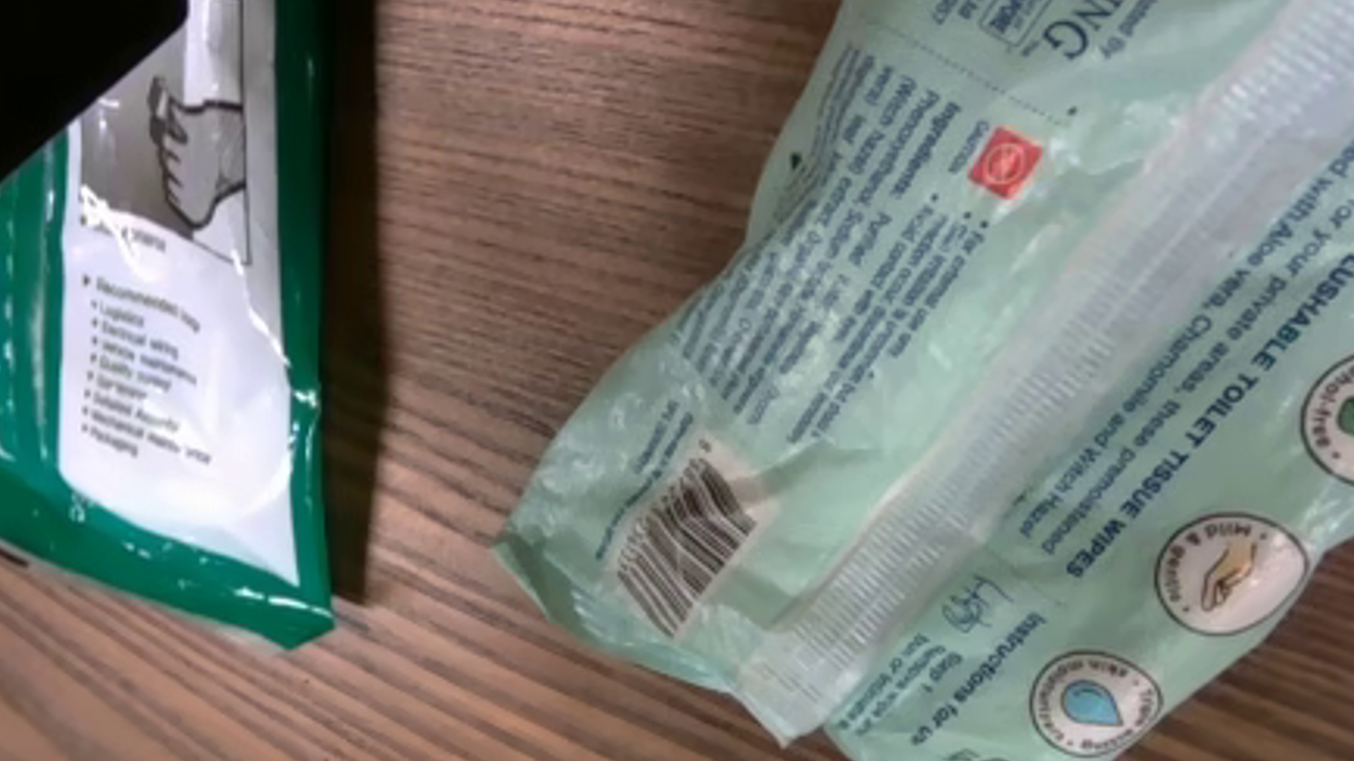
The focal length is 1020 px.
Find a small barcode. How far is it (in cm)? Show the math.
Pixel: (687, 534)
Edge pixels: (643, 514), (720, 572)
Size in pixels = √((720 - 643)² + (572 - 514)²) = 96 px
Actual size ≈ 1.3 cm
Depth = focal length · actual size / size in pixels = 1020 · 1.3 / 96 = 13.8 cm
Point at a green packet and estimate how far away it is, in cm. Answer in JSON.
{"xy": [1134, 307], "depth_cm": 9.7}
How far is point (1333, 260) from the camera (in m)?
0.090
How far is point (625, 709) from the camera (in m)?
0.173
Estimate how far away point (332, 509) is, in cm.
19.2
